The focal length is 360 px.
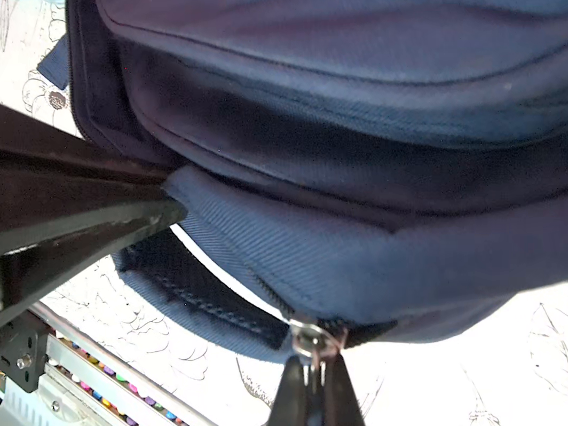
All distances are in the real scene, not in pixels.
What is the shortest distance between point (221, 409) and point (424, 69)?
29.0cm

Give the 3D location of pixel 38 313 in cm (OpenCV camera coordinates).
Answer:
(-23.8, 8.9, 38.6)

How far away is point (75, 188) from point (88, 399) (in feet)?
1.079

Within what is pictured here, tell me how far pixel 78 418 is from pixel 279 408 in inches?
14.77

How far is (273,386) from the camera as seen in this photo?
267mm

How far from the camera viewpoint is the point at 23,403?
1.362 ft

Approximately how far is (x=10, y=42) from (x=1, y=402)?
0.359 m

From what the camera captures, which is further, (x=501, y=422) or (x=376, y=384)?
(x=376, y=384)

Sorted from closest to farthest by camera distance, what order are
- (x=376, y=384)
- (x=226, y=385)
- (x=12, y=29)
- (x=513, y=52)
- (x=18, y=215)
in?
1. (x=513, y=52)
2. (x=18, y=215)
3. (x=376, y=384)
4. (x=226, y=385)
5. (x=12, y=29)

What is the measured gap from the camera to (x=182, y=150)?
0.394ft

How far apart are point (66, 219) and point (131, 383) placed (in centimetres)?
27.8

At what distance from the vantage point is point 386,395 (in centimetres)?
22.8

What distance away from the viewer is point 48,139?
10.9 cm

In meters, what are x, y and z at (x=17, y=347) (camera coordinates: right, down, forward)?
(-0.256, 0.119, 0.389)

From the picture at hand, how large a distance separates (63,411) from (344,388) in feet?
1.304

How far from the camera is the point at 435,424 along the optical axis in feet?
0.711

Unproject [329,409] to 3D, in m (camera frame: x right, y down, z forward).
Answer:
(0.010, 0.037, 0.078)

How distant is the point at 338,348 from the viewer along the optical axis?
8.7 centimetres

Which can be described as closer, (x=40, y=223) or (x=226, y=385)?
(x=40, y=223)

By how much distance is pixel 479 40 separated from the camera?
60 mm

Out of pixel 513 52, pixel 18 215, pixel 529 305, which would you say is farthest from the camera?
pixel 529 305

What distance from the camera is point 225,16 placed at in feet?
0.307

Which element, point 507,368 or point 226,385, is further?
point 226,385
